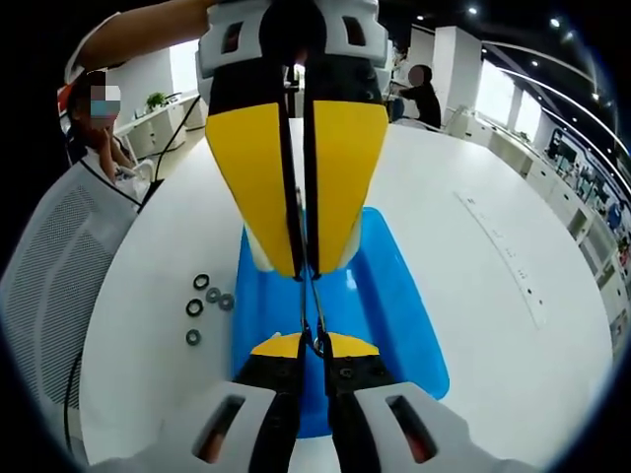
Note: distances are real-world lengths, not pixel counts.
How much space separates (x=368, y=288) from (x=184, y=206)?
0.28m

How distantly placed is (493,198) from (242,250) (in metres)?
0.49

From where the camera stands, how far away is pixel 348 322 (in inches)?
6.42

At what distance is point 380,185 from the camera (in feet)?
1.04

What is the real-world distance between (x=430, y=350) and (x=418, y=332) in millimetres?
16

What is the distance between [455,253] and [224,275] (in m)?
0.27

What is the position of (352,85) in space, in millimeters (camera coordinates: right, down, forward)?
(10, -44, 46)

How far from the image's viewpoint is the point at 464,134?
234.9cm

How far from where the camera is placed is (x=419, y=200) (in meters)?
0.30

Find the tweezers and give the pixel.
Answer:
[309,305]

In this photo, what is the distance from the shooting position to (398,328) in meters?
0.14

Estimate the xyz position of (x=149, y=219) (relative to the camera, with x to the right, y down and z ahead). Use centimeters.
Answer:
(-26.4, -3.4, 24.9)

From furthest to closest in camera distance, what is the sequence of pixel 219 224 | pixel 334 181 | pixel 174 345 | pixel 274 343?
pixel 219 224 > pixel 174 345 > pixel 274 343 > pixel 334 181

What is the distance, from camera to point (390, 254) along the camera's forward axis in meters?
0.16

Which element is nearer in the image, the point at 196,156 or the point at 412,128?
the point at 196,156

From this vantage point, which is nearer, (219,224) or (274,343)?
(274,343)

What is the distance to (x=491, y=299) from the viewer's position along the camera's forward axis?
17.5 centimetres

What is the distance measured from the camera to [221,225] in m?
0.24
